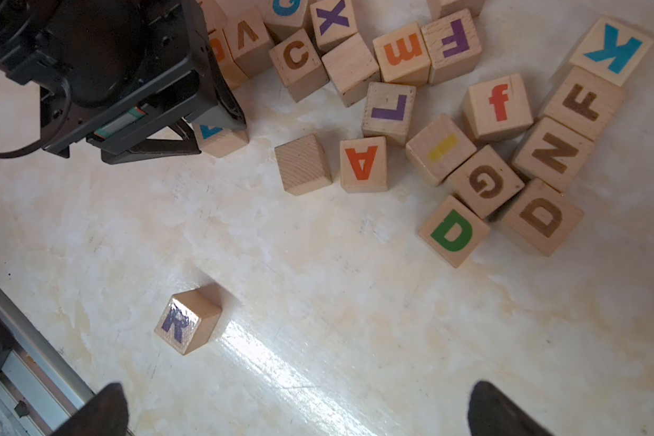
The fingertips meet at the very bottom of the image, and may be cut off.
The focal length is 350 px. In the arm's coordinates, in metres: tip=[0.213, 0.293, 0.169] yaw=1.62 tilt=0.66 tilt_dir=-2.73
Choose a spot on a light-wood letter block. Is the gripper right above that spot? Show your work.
Light-wood letter block: at (539, 219)
Spot straight below the gripper: (353, 319)
Offset right in the picture ≈ 0.106 m
Offset up in the picture ≈ 0.059 m
Picture right, in the arm's axes = (cos(yaw), sin(yaw)) = (cos(1.62), sin(1.62)) = (-0.049, 0.999)
Picture up, in the arm's axes = (-sin(yaw), cos(yaw)) = (-0.999, -0.049)
Move = offset right * picture right + offset up * picture up = 0.106 * (-0.049, 0.999) + 0.059 * (-0.999, -0.049) = (-0.064, 0.103) m
Goal = tip + move = (0.213, 0.293) + (-0.064, 0.103) = (0.149, 0.396) m
Distance to move = sqrt((-0.064)^2 + 0.103^2) = 0.121 m
Lined up (within 0.02 m)? 0.121 >= 0.02, so no
